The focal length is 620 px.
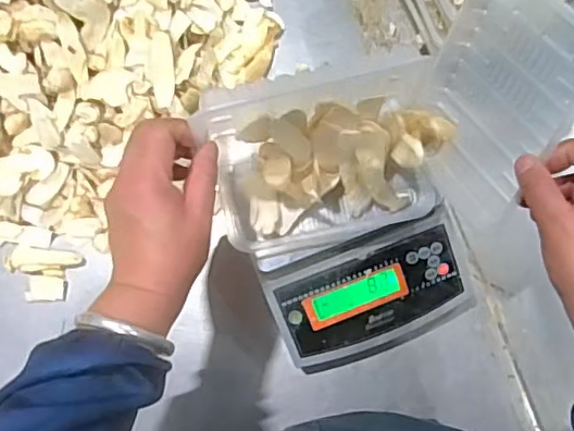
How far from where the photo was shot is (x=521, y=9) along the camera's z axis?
0.442 metres

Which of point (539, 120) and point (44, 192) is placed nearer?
point (539, 120)

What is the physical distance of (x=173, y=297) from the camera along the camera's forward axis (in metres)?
0.456

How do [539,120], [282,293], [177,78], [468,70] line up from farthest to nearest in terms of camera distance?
[177,78] > [282,293] > [468,70] > [539,120]

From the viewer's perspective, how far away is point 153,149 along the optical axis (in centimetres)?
44.0

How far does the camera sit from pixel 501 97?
469mm

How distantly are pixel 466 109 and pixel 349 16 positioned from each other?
0.242 meters

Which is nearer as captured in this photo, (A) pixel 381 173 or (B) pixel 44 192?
(A) pixel 381 173

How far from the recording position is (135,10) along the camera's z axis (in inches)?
24.54

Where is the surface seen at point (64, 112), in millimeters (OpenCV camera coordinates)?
(-205, -97, 632)

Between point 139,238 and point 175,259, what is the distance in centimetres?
2.8

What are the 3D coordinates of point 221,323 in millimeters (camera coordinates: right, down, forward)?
(-62, 109, 643)

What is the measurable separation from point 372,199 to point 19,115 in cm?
33.8

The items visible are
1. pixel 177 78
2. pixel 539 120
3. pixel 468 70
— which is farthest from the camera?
pixel 177 78

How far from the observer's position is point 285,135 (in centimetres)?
53.0

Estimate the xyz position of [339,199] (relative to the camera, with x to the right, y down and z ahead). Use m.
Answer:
(0.050, -0.014, 0.557)

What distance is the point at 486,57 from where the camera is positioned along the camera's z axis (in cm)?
47.7

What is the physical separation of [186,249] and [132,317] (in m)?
0.057

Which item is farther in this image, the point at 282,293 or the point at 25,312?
the point at 25,312

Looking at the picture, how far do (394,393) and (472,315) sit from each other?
11.4cm

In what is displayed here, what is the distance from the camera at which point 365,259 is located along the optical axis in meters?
0.577

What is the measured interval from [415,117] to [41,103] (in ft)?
1.147

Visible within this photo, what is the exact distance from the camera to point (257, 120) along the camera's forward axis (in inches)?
19.59
